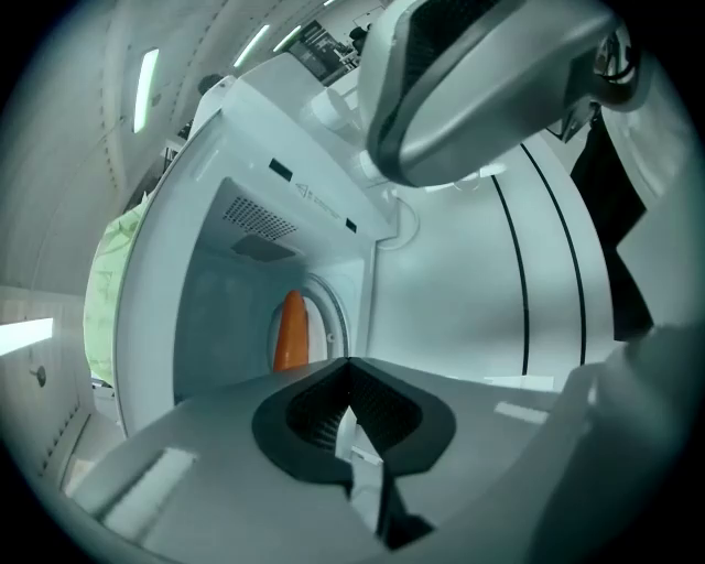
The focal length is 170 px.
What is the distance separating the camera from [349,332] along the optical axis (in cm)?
21.1

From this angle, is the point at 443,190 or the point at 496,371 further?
the point at 443,190

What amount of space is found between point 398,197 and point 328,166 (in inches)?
6.88

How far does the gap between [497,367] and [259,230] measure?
0.300 m

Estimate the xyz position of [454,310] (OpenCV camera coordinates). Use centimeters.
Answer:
(12.6, 3.6, 18.6)

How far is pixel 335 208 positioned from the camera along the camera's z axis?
175mm

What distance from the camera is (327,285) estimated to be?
0.805 ft

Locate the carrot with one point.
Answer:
(292,332)

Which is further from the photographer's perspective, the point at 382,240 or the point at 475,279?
the point at 382,240

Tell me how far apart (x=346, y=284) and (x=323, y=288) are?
39 mm

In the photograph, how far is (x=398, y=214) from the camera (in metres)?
0.262

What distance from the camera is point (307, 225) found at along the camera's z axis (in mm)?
151

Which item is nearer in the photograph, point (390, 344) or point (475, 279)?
point (475, 279)

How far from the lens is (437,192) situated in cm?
23.1

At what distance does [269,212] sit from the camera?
12.7 centimetres

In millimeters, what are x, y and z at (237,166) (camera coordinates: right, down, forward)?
(-81, -81, 90)

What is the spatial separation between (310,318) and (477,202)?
297 mm

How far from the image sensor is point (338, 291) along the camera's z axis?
0.238m
